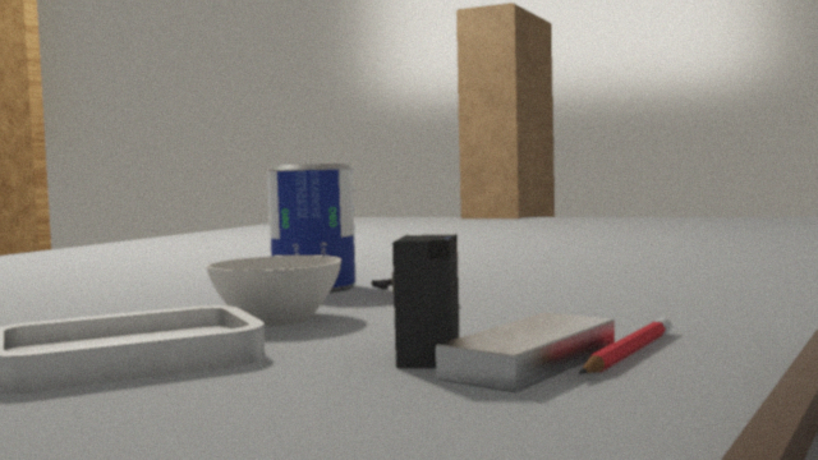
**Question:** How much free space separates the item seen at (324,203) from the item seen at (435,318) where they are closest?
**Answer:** about 235 mm

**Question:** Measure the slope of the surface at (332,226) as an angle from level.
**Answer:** about 90°

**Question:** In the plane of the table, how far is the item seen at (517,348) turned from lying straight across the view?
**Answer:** about 51°

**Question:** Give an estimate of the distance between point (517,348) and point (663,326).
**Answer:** about 138 mm

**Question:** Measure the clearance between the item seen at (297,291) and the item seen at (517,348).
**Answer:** about 152 mm

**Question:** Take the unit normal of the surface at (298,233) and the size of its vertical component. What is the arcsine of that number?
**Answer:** about 0°

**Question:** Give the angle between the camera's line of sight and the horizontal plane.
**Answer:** about 4°

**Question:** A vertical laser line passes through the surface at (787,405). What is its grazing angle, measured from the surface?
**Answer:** about 90°

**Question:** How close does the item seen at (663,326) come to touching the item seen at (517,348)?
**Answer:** about 5 mm

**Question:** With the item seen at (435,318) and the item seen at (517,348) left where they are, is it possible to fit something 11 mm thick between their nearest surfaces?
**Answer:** no

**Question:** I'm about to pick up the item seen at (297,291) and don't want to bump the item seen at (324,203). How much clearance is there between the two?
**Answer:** about 66 mm

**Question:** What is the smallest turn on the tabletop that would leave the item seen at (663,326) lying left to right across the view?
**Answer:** about 56°

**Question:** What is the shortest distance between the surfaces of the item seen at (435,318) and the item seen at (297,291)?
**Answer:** about 98 mm

